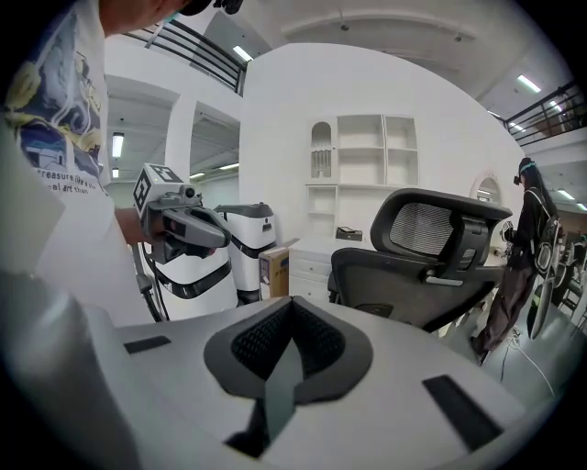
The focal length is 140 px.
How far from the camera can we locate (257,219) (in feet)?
4.142

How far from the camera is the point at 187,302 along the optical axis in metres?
0.635

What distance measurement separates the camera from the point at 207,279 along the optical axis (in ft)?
2.493

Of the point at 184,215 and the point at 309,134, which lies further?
the point at 309,134

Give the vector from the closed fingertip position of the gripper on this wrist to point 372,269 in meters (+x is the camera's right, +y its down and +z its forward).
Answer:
(0.203, 0.036, 0.205)

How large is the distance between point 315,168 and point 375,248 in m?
1.093

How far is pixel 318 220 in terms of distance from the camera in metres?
1.412

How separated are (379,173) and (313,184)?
2.150 ft

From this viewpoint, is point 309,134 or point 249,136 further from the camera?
point 249,136

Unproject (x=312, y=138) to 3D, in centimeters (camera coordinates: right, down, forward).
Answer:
(17.0, -88.5, 113.2)

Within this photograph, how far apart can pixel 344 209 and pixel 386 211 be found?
1.084m

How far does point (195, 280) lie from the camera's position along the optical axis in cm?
68.2

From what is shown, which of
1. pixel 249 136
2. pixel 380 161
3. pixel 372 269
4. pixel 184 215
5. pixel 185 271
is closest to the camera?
pixel 184 215

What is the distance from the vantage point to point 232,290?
1.014 m

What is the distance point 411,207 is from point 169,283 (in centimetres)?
106.8

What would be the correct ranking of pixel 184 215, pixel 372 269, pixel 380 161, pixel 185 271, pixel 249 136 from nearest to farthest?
pixel 184 215, pixel 372 269, pixel 185 271, pixel 380 161, pixel 249 136

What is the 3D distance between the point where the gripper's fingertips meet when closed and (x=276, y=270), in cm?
104.4

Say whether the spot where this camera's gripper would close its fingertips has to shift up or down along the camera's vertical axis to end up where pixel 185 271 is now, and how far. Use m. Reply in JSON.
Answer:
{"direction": "down", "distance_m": 0.158}

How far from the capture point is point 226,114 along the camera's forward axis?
147.2 cm

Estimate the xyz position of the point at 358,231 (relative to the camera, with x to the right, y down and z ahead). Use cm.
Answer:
(60.4, -1.5, 123.3)

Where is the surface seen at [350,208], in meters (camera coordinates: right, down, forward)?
(0.553, -0.239, 1.279)

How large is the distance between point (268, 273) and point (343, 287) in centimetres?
79.0

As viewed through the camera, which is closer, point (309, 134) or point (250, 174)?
point (309, 134)

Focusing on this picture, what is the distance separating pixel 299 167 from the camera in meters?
1.464

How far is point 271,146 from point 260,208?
896 millimetres

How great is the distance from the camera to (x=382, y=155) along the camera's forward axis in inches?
37.96

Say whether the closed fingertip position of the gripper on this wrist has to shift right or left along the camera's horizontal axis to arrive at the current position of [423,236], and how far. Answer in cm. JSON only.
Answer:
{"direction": "right", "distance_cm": 28.3}
